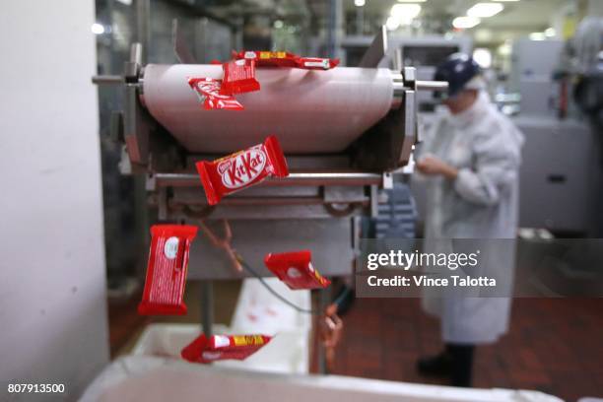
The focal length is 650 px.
[request] Taking depth into account, what's the distance between the factory equipment at [311, 140] and the pink conveyor roller at [271, 107]? (Unit: centimetres) Round it.
[reply] 14
[request] What's the as-the-crow-flies distance from the spot at pixel [348, 159] to the spot at pixel [82, 293]? (Unit: centimetres) Round it.
[reply] 48
[request] How far away from the viewer does the factory equipment at [311, 140] sit? (Unit: centimetres) Round it.
[reply] 89
[request] depth of the pink conveyor roller at [271, 107]
(Unit: centimetres) Round it.
[reply] 77
[request] distance from camera to the spot at pixel [224, 214]? (Unit: centimetres) Round it.
[reply] 92
[request] what is distance of the spot at pixel [82, 293] to the camera
(Unit: centimetres) Round it.
[reply] 105
[request] How far into the scene is the spot at pixel [348, 159], counting from the camera? (Unit: centimetres) Round it.
[reply] 99
[request] what depth is the spot at pixel [167, 260] at
(Unit: centimetres) Round it.
[reply] 77
